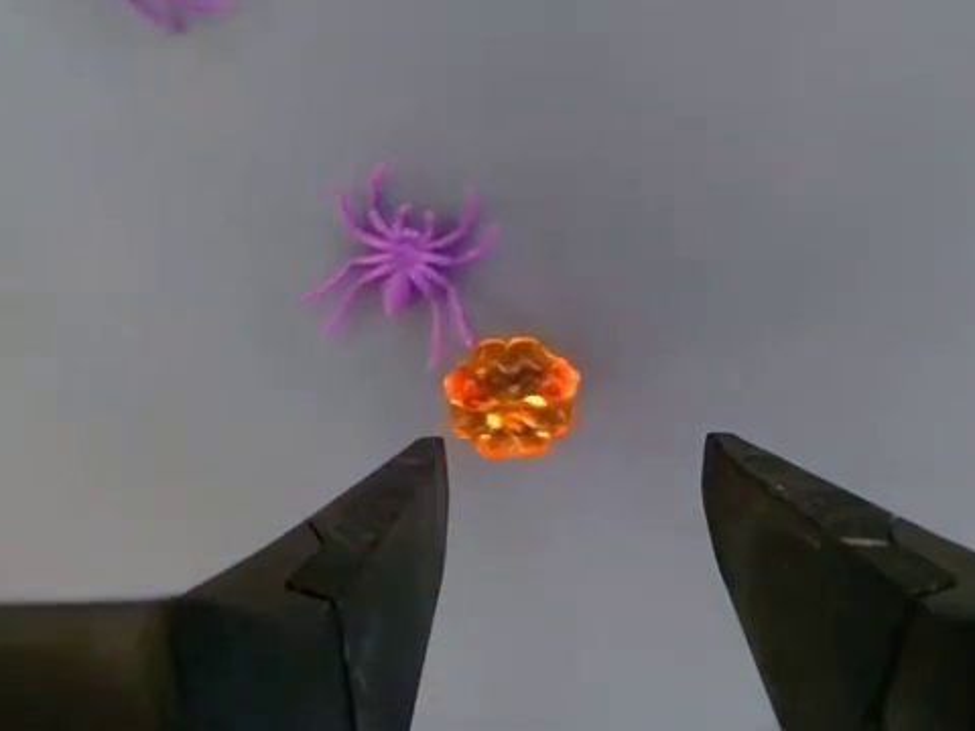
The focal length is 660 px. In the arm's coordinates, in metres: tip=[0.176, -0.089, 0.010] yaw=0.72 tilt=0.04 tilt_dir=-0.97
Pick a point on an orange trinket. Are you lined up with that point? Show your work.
Orange trinket: at (512, 396)
Going straight down, the gripper lands at: (565, 439)
Gap right in the image: about -0.010 m
Gap up in the image: about 0.009 m
Image right, in the arm's axes = (cos(yaw), sin(yaw)) = (cos(0.72), sin(0.72)) = (0.752, 0.659)
Image up, in the arm's axes = (-sin(yaw), cos(yaw)) = (-0.659, 0.752)
Move = gap right * image right + gap up * image up = -0.010 * (0.752, 0.659) + 0.009 * (-0.659, 0.752) = (-0.013, 0.000) m
Target = tip + move = (0.176, -0.089) + (-0.013, 0.000) = (0.163, -0.089) m
Distance to move = sqrt((-0.013)^2 + 0.000^2) = 0.013 m
Lined up (within 0.02 m)? 0.013 < 0.02, so yes
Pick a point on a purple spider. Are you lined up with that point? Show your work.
Purple spider: at (403, 258)
Going straight down, the gripper lands at: (565, 439)
Gap right in the image: about -0.029 m
Gap up in the image: about 0.032 m
Image right, in the arm's axes = (cos(yaw), sin(yaw)) = (cos(0.72), sin(0.72)) = (0.752, 0.659)
Image up, in the arm's axes = (-sin(yaw), cos(yaw)) = (-0.659, 0.752)
Move = gap right * image right + gap up * image up = -0.029 * (0.752, 0.659) + 0.032 * (-0.659, 0.752) = (-0.043, 0.005) m
Target = tip + move = (0.176, -0.089) + (-0.043, 0.005) = (0.133, -0.084) m
Distance to move = sqrt((-0.043)^2 + 0.005^2) = 0.043 m
Lined up (within 0.02 m)? 0.043 >= 0.02, so no
